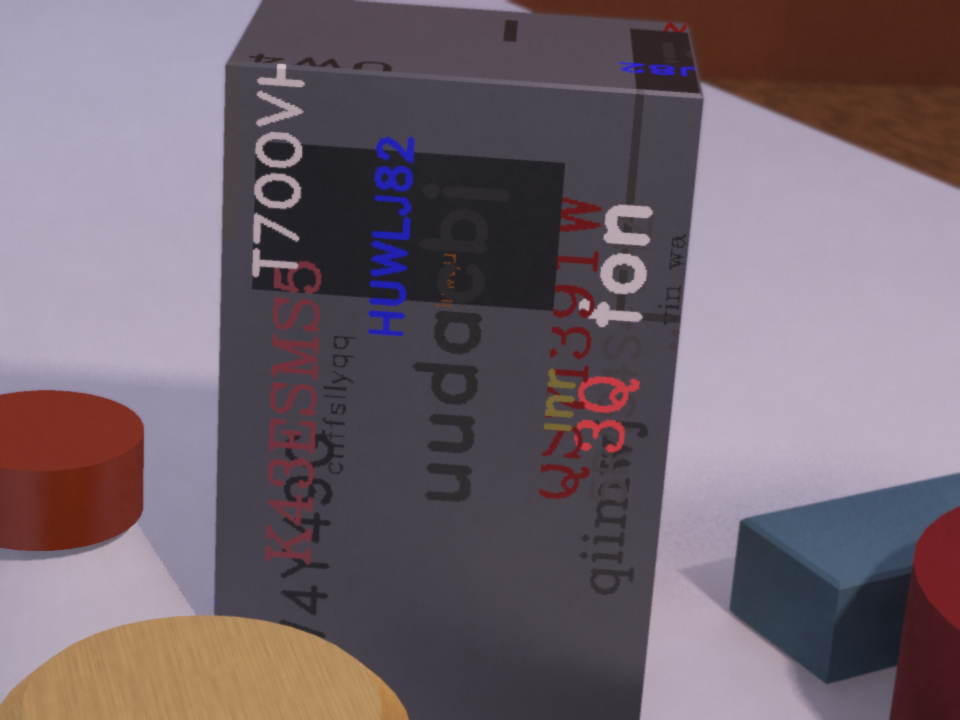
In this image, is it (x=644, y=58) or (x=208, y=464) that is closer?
(x=644, y=58)

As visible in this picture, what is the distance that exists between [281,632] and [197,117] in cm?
72.0

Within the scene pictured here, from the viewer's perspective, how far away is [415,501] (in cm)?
49.4

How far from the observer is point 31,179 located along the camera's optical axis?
903 millimetres

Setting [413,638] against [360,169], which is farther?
[413,638]

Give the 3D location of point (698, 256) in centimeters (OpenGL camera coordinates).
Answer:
(8.4, 4.0, -86.6)

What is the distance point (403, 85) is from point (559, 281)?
5.3 cm

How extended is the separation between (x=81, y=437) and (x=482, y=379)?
157 mm

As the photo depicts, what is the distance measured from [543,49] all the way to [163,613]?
7.30 inches

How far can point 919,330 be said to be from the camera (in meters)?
0.81

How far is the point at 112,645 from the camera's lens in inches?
11.60

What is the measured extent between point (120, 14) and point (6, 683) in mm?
873

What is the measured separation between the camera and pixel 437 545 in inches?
19.58

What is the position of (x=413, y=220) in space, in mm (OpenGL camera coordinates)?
(-14, 29, -469)

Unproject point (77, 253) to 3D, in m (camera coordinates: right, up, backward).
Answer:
(-0.148, 0.039, -0.825)

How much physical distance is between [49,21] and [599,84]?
0.73 metres

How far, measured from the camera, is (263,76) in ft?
1.51

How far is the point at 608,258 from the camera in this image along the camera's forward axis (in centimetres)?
47.1

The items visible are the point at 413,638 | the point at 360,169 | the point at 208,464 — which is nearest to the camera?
the point at 360,169

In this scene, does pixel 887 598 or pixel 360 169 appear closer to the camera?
pixel 360 169

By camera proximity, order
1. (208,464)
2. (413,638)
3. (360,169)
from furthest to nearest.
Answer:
(208,464)
(413,638)
(360,169)

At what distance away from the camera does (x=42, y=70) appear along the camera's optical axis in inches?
41.56

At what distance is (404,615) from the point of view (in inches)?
19.85
